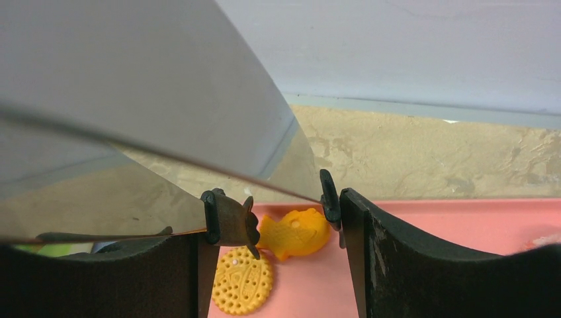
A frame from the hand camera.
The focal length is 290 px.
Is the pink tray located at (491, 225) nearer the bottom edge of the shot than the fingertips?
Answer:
Yes.
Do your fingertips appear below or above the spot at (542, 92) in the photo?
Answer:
The fingertips appear below the spot at (542, 92) in the photo.
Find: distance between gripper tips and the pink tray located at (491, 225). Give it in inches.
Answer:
That's about 6.7 inches.
